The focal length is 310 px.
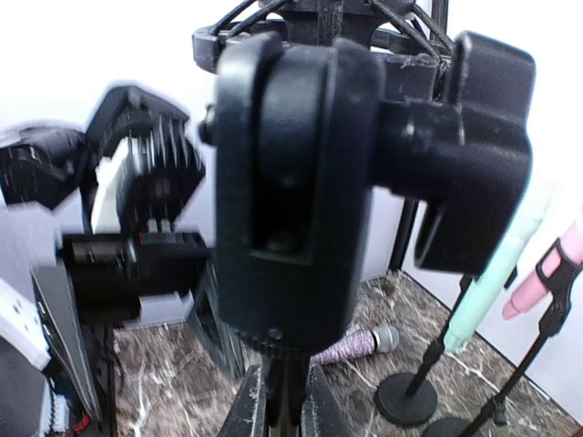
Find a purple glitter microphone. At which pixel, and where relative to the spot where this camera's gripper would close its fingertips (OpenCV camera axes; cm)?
[357, 344], offset (13.1, 16.8, 41.4)

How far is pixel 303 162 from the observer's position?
0.152 ft

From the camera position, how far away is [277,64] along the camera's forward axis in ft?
0.147

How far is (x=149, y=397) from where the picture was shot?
0.404m

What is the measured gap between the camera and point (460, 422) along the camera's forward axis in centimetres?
36.2

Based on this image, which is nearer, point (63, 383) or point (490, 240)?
point (490, 240)

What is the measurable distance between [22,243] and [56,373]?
0.289 m

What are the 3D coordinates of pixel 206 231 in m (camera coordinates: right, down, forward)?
(-0.142, 0.023, 0.571)

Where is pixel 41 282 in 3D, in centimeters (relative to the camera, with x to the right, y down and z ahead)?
(-12.1, 3.2, 12.2)

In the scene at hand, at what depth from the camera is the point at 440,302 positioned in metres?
0.670

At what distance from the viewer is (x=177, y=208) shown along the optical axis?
0.534 feet

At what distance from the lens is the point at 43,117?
37.5cm

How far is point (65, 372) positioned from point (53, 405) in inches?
5.97

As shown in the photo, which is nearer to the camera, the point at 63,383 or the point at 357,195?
the point at 357,195

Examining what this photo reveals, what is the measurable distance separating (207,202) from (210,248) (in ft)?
1.212

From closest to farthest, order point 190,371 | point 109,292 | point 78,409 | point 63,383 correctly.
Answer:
point 109,292 < point 63,383 < point 78,409 < point 190,371

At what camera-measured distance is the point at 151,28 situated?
0.392 m

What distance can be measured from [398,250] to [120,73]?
29.83 inches
